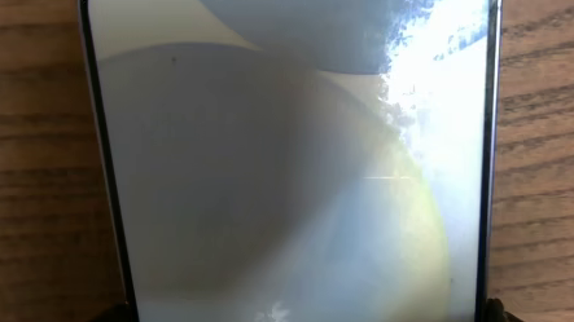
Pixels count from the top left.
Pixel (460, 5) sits 7.3 centimetres from the camera.
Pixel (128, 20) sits 7.7 centimetres from the camera.
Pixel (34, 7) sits 8.7 centimetres from the camera.
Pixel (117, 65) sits 7.9 centimetres from the camera.
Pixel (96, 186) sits 9.3 centimetres from the camera.
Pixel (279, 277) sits 8.5 centimetres from the camera.
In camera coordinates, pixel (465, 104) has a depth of 7.7 centimetres.
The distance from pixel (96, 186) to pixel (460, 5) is 8.1 centimetres.
